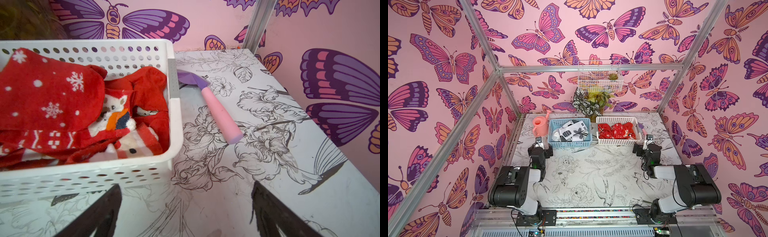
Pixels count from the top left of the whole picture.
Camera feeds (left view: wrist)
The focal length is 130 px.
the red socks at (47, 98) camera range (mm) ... 138
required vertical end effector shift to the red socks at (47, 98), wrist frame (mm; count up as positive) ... 42
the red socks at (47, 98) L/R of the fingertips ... left
